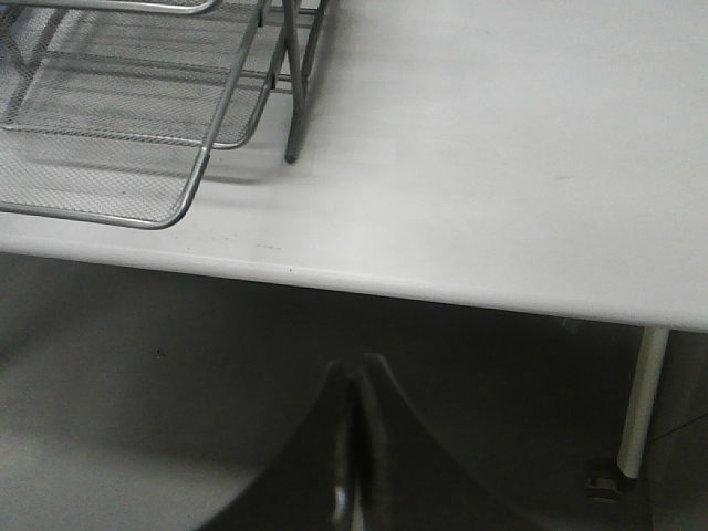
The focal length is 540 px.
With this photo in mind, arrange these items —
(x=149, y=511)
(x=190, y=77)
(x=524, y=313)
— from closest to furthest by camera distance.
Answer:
(x=524, y=313)
(x=190, y=77)
(x=149, y=511)

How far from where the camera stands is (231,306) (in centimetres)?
124.8

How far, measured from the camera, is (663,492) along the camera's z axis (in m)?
0.89

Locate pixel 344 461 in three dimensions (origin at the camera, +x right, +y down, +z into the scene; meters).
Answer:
(-0.001, 0.029, 0.076)

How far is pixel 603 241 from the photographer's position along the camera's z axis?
45.0 centimetres

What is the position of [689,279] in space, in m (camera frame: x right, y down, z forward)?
(0.266, 0.021, 0.431)

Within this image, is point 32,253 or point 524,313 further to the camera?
point 32,253

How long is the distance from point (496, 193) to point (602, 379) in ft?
2.68

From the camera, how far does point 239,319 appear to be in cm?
124.6

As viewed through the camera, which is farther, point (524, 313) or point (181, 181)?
point (181, 181)

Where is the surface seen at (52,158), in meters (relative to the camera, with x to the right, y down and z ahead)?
(-0.280, -0.088, 0.517)

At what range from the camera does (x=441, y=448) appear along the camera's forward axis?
7.9cm

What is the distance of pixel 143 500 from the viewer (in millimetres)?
1080

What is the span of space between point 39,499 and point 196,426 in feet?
1.07

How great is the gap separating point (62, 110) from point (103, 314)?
83.1cm

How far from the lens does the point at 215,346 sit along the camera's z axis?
4.003ft

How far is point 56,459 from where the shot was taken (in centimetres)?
112.8

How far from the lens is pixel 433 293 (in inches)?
17.11

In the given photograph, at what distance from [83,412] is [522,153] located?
42.62 inches

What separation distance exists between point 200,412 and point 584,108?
96.0cm

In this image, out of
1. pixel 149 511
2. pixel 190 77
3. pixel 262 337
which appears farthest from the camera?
pixel 262 337

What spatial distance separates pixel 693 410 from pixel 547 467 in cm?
35.6

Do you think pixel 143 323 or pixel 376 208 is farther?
pixel 143 323
